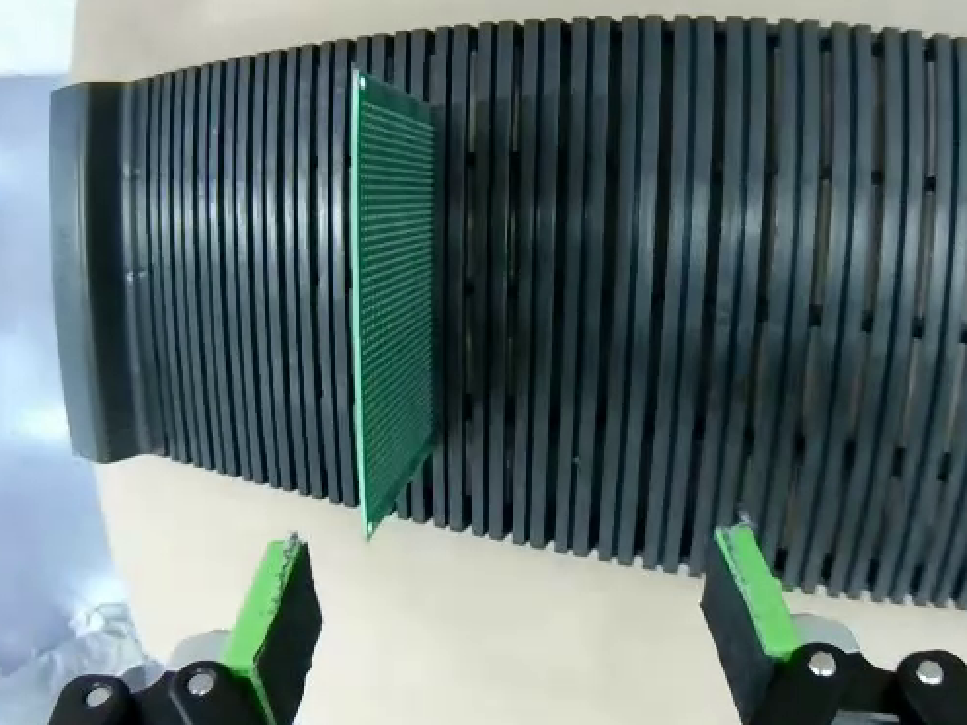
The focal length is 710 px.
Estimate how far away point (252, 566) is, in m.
0.33
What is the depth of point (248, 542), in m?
0.32
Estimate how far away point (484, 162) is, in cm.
22.3
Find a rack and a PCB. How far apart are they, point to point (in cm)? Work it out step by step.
Rack: at (712, 306), depth ≈ 21.0 cm
PCB: at (394, 324), depth ≈ 20.2 cm
Gap in the image plane ≈ 9.5 cm
Depth gap = 21.0 - 20.2 = 0.8 cm
Total distance = sqrt(gap in the image plane^2 + depth gap^2) = sqrt(9.5^2 + 0.8^2) = 9.5 cm
